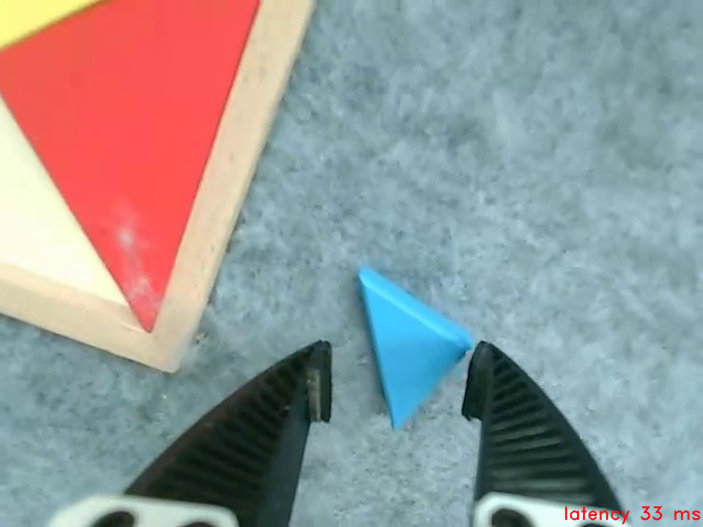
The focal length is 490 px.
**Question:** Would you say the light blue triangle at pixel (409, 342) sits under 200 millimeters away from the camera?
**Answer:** yes

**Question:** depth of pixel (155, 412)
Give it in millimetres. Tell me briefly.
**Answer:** The image puts pixel (155, 412) at a depth of 143 millimeters.

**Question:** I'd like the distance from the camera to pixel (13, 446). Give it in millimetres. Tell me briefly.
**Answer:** Pixel (13, 446) appears at a camera distance of 148 millimeters.

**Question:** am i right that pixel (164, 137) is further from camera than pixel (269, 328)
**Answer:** no

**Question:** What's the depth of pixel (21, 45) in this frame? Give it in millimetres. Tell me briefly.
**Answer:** The camera sees pixel (21, 45) at a depth of 102 millimeters.

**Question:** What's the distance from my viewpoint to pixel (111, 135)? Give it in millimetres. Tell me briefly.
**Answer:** The distance between the lens and pixel (111, 135) is 108 millimeters.

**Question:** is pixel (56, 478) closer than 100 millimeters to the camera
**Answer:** no

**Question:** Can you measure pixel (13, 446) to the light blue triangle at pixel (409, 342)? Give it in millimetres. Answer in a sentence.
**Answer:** The actual distance between pixel (13, 446) and the light blue triangle at pixel (409, 342) is close to 123 millimeters.

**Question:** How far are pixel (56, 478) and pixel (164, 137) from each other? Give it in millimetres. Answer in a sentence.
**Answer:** The vector from pixel (56, 478) to pixel (164, 137) has a length of 114 millimeters.

